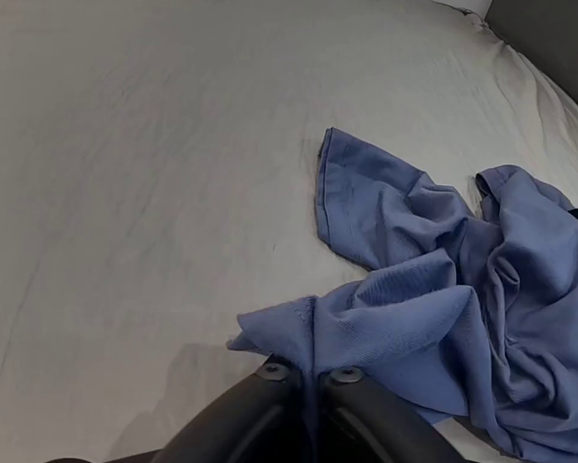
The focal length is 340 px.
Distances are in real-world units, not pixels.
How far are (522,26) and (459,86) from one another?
0.76 m

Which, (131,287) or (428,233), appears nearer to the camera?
(131,287)

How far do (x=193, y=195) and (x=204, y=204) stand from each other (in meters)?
0.01

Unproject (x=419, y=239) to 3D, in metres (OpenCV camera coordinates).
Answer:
(0.093, 0.006, 0.234)

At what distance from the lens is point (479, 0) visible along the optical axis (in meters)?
1.03

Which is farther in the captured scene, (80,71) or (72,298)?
(80,71)

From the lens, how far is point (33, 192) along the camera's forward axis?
0.722ft

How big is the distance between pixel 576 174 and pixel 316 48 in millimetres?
470

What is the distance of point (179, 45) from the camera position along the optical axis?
0.39m

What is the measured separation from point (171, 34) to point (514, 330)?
511 mm

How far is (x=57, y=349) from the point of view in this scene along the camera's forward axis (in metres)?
0.17

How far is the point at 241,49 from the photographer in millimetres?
412

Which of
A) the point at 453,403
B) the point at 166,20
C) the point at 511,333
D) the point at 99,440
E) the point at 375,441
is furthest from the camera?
the point at 166,20

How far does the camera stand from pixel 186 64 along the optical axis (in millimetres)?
364

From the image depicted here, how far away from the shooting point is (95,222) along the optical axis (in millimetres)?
220

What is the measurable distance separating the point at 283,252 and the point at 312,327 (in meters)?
0.12

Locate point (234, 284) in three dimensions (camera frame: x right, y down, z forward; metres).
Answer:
(-0.035, 0.034, 0.217)

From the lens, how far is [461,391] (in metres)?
0.17

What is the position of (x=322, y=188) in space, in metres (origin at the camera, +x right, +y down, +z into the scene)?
(0.027, -0.035, 0.273)

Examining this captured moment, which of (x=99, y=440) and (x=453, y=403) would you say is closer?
(x=99, y=440)

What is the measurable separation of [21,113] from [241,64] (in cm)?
25.9

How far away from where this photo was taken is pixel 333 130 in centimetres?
29.3

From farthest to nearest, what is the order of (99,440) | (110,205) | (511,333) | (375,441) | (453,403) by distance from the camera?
(110,205) → (511,333) → (453,403) → (99,440) → (375,441)
